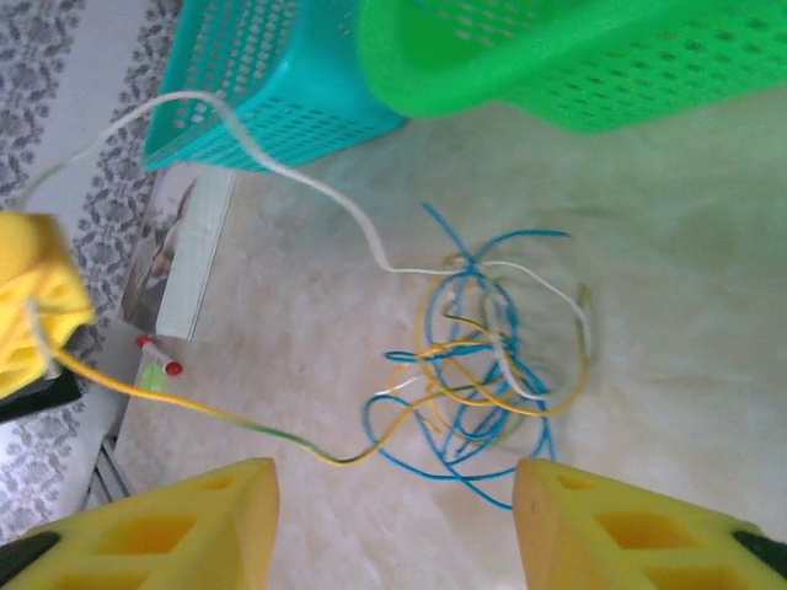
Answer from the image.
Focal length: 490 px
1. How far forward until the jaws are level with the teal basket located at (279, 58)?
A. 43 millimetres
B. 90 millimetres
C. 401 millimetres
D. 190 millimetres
D
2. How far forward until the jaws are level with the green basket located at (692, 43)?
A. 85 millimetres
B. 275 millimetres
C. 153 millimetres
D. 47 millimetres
A
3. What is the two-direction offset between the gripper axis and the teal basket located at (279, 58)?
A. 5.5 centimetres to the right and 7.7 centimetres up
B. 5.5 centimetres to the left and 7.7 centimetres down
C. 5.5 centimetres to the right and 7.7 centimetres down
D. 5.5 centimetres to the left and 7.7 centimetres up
D
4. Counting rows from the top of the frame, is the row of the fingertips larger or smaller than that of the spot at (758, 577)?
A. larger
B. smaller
B
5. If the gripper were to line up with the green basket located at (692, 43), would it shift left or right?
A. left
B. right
B
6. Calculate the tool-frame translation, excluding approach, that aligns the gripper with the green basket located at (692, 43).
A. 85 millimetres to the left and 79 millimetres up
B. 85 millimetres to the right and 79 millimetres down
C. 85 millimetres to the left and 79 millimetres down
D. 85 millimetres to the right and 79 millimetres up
D
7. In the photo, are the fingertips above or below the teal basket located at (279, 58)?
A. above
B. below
B
